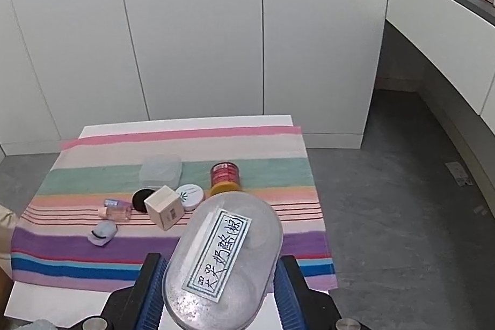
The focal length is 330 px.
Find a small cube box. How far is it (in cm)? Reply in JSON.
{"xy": [166, 209], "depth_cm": 54.7}
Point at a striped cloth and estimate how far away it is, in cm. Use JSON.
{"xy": [52, 253], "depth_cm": 54.6}
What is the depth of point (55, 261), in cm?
53.4
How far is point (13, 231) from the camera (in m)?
0.56
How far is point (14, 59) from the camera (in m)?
1.14
